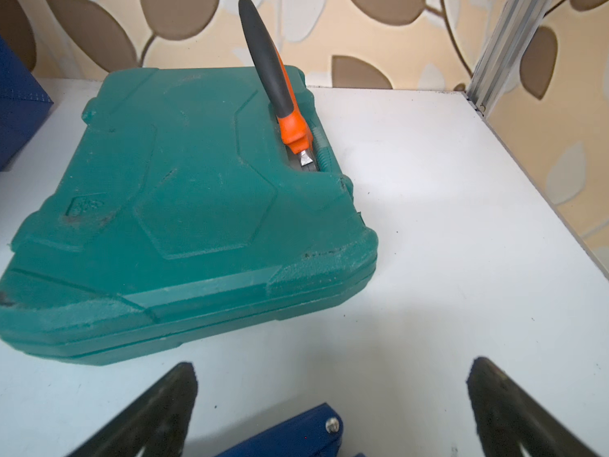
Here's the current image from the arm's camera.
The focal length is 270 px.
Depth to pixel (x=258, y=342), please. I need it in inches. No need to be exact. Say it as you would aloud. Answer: seven inches
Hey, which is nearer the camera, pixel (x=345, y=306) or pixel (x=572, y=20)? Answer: pixel (x=345, y=306)
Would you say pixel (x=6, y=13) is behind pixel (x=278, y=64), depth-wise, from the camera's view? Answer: yep
